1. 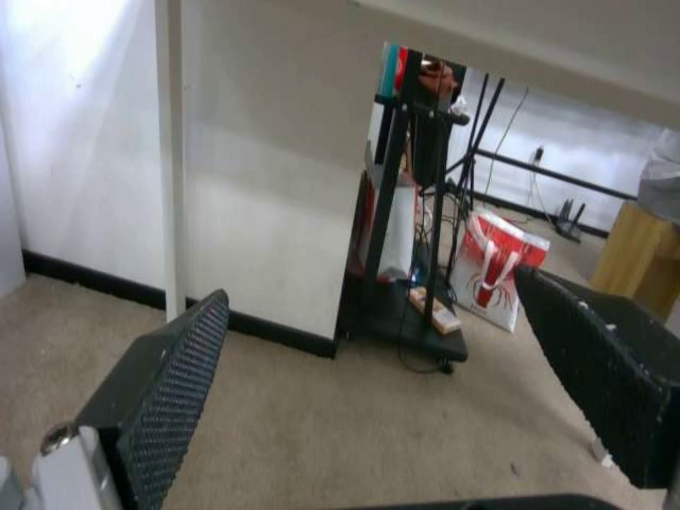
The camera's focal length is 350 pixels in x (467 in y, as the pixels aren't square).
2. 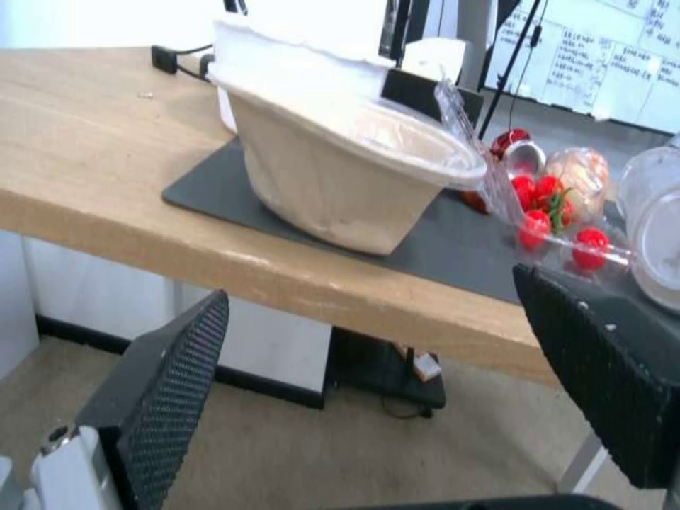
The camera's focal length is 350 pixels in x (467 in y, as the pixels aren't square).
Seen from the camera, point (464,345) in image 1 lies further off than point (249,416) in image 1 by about ten inches.
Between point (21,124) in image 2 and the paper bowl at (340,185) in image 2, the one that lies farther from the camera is point (21,124) in image 2.
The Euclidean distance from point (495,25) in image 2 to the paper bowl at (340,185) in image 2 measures forty-eight inches.
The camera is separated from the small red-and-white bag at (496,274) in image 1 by fifty inches.
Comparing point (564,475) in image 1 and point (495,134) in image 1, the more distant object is point (495,134) in image 1.
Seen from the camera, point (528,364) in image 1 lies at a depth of forty-seven inches.
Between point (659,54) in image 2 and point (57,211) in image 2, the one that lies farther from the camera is point (659,54) in image 2.
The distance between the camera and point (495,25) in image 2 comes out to forty-five inches.
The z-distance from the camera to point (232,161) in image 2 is twelve inches.
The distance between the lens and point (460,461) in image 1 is thirty-two inches.
